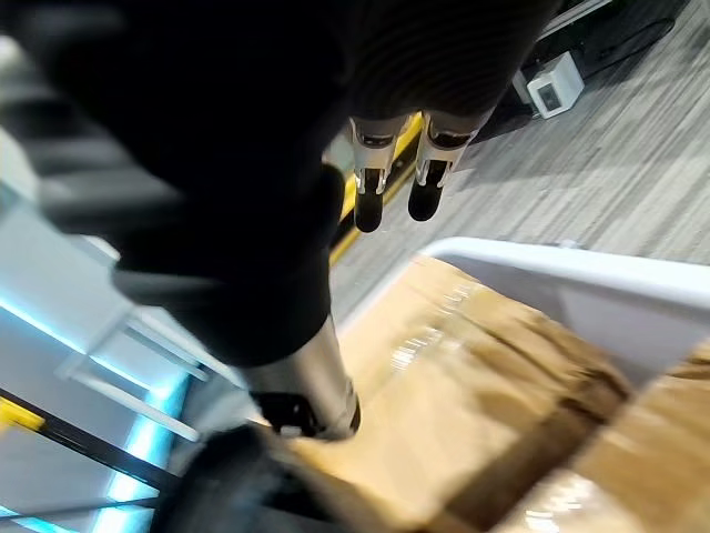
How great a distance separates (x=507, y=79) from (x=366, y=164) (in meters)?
0.063

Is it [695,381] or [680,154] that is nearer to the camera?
[695,381]

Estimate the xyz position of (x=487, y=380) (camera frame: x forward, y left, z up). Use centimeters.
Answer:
(14.6, -6.3, -4.4)

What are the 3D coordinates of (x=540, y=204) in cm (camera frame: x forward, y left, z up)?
(96.1, -56.8, 21.6)

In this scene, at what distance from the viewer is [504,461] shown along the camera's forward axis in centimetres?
12.6

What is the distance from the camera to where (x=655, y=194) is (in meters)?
0.717

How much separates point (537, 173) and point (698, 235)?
561 millimetres

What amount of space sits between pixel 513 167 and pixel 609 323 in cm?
127.6

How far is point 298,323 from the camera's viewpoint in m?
0.067

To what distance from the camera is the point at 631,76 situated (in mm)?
1043

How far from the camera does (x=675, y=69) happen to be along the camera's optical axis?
910mm

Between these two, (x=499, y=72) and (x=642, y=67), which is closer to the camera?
(x=499, y=72)

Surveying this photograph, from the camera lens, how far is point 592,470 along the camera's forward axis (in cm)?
9.0

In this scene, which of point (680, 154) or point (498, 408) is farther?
point (680, 154)

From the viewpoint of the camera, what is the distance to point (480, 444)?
0.132m

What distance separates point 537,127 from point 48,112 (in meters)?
1.586

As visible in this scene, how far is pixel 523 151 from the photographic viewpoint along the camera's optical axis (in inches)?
49.60

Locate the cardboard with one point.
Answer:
(477, 368)
